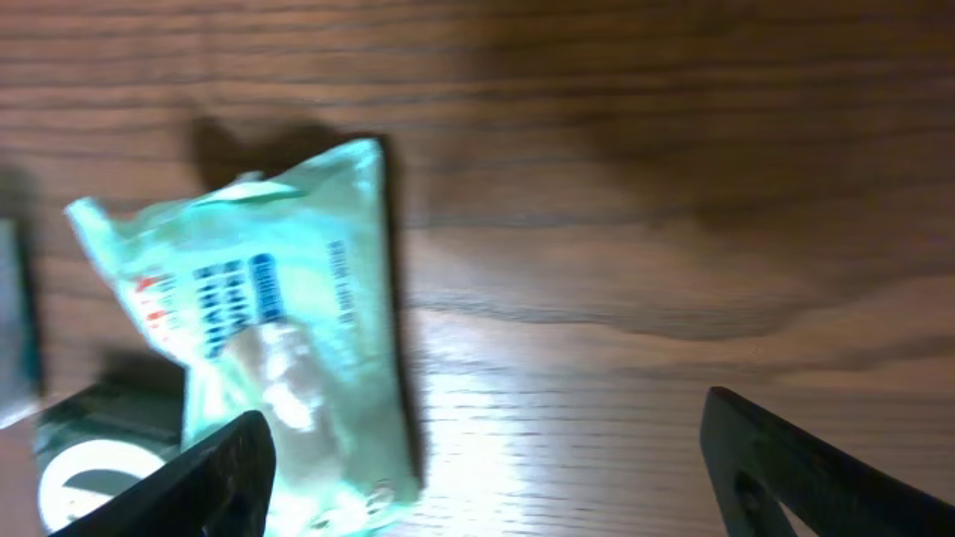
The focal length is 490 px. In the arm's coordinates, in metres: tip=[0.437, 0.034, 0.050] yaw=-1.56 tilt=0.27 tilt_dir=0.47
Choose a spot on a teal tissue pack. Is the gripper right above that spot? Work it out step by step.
Teal tissue pack: pixel (243, 269)
Spot straight below the gripper: (496, 342)
Gap right in the picture ≈ -0.060 m
Gap up in the picture ≈ 0.029 m
Picture right, in the arm's axes = (cos(yaw), sin(yaw)) = (cos(-1.56), sin(-1.56)) = (0.011, -1.000)
Picture up, in the arm's axes = (-sin(yaw), cos(yaw)) = (1.000, 0.011)
Move = gap right · picture right + gap up · picture up = -0.060 · (0.011, -1.000) + 0.029 · (1.000, 0.011) = (0.028, 0.060) m
Target = tip + move = (0.437, 0.034) + (0.028, 0.060) = (0.465, 0.094) m
Length of the move = √(0.028² + 0.060²) = 0.066 m
Lined up (within 0.02 m)? 0.066 ≥ 0.02, so no
